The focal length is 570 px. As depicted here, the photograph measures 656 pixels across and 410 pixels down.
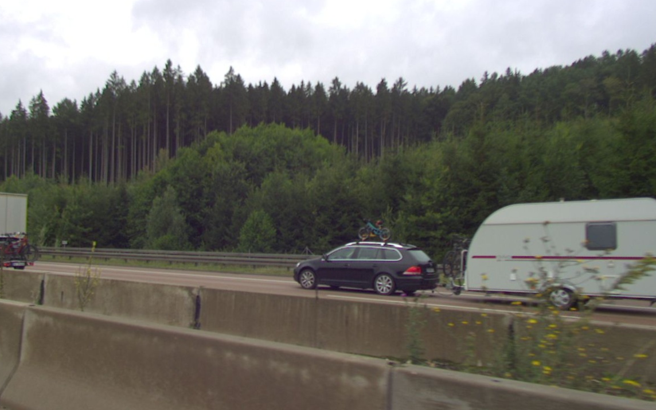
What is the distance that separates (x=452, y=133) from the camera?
171 ft

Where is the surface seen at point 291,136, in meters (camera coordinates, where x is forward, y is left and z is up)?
(66.69, 4.40, 7.67)

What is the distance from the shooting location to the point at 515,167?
38196mm

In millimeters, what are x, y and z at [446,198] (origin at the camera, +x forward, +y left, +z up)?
(37401, -7295, 403)

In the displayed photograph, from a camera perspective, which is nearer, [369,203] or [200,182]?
[369,203]

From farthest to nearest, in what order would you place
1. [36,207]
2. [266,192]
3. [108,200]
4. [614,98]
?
[108,200] > [266,192] > [614,98] > [36,207]

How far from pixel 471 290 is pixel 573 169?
31187 millimetres

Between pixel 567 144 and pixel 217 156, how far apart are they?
3321cm

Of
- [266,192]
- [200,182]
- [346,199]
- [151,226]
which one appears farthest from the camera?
[200,182]

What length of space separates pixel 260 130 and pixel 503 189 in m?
36.4

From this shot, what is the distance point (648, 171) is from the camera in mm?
34391

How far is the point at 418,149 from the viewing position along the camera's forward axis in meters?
50.0

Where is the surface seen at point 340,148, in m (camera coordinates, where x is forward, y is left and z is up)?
(65.89, -1.25, 6.27)

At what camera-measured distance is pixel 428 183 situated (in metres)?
38.0

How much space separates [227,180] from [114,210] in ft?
79.5

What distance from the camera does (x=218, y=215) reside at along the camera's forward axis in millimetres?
49480

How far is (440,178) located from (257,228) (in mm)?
14157

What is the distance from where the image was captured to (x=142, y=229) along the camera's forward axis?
58636 mm

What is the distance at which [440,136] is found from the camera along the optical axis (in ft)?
186

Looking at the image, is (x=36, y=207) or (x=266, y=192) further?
(x=266, y=192)

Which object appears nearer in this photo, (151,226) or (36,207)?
(36,207)

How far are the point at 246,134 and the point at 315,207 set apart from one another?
25.6 meters

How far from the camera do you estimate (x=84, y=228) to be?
63.5m
